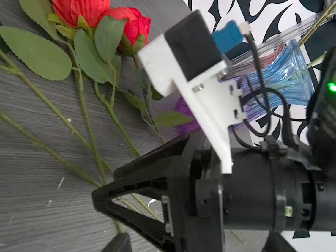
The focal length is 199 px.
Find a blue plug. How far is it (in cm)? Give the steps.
Location: (228, 37)
Edges: (222, 29), (234, 46)
Span in the image = sqrt((234 - 222)^2 + (46 - 29)^2) = 21 px
Real span: about 1.3 cm
Distance = focal length * real span / span in the image = 199 * 1.3 / 21 = 12.3 cm
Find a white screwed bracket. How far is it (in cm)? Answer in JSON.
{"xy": [209, 106], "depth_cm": 13.1}
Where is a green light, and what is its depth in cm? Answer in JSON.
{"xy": [332, 87], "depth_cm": 9.3}
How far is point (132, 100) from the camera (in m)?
0.278
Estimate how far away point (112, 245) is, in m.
0.081
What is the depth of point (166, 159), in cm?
13.7
